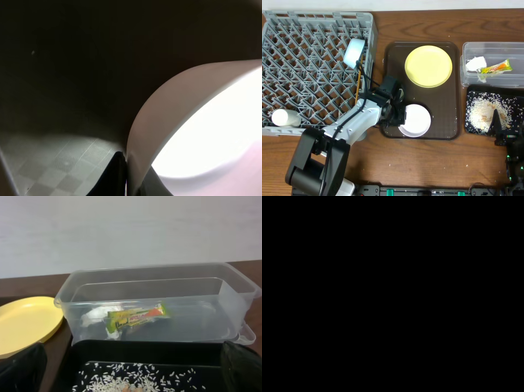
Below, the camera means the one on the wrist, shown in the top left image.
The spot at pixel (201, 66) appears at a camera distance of 9.9 cm.
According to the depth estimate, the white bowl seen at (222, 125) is 12.1 cm from the camera.
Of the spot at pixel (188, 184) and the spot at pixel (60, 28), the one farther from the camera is the spot at pixel (188, 184).
